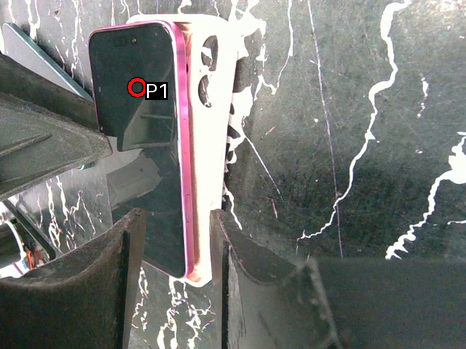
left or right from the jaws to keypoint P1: left
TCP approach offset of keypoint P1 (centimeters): 6.1
